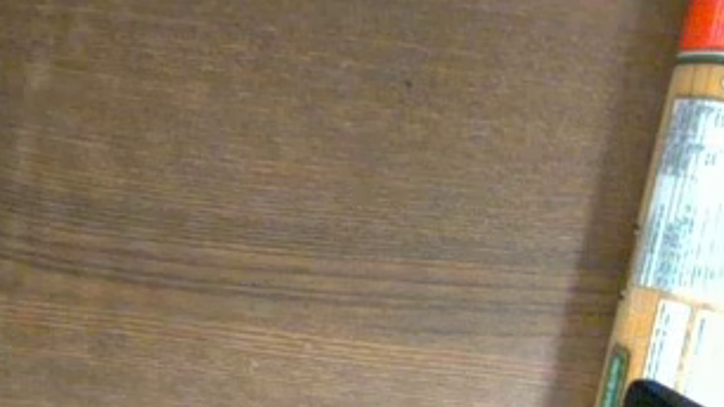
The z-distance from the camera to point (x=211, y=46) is 0.337 metres.
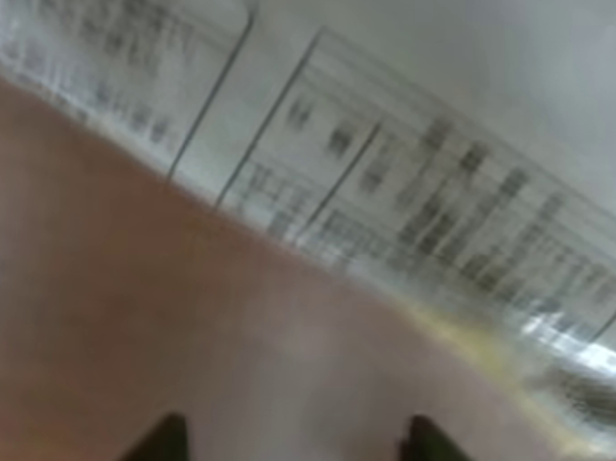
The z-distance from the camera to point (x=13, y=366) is 0.192 metres.
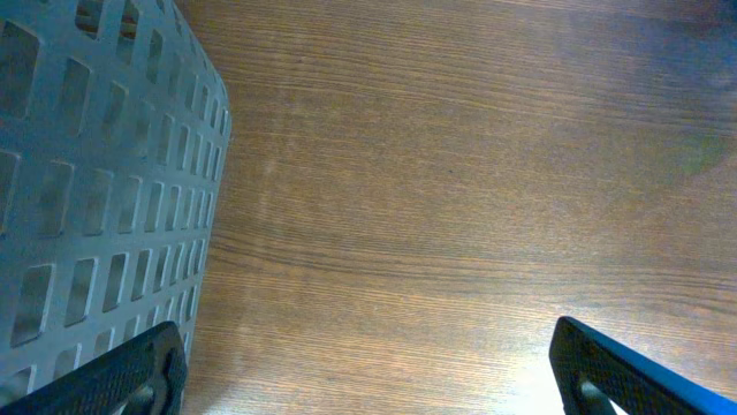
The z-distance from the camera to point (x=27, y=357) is 0.144 metres.
